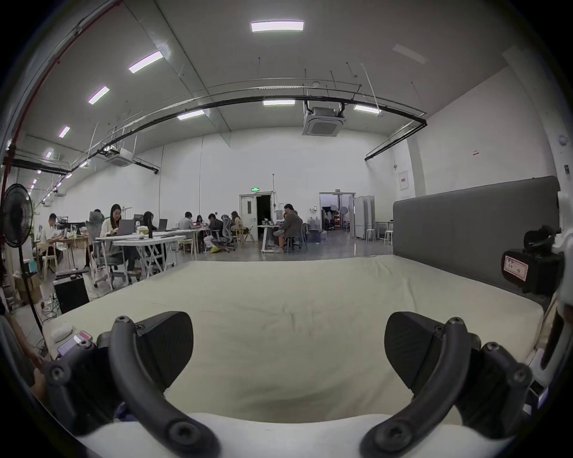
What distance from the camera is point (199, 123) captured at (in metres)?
5.85

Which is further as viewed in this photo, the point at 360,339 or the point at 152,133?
the point at 152,133

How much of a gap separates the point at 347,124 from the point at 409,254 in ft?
25.35

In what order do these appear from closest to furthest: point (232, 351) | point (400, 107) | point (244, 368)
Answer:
point (244, 368) → point (232, 351) → point (400, 107)

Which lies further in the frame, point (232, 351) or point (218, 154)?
point (218, 154)

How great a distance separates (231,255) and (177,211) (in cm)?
486.8

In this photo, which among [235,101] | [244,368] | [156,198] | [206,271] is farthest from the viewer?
[156,198]

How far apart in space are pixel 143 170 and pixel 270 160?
7126mm

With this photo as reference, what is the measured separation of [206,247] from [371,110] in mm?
7794

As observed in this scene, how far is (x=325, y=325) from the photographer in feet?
1.61

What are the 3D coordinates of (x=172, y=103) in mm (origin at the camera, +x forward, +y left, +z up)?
(3828, 3881, 4310)

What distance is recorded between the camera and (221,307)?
61.9 cm

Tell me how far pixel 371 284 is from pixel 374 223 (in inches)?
251.97

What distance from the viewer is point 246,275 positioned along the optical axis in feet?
3.50

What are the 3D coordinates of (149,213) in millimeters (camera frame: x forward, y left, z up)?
(2470, 2543, 306)

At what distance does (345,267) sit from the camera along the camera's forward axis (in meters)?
1.17

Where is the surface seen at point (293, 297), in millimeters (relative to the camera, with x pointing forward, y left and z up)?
(724, -30, -305)

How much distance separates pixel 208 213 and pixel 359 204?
6.63 metres

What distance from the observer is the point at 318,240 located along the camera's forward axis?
6.39 meters

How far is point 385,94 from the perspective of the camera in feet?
13.29

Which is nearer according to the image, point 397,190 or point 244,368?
point 244,368

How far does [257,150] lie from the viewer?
279.62 inches

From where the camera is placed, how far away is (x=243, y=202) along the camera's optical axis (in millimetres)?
7223
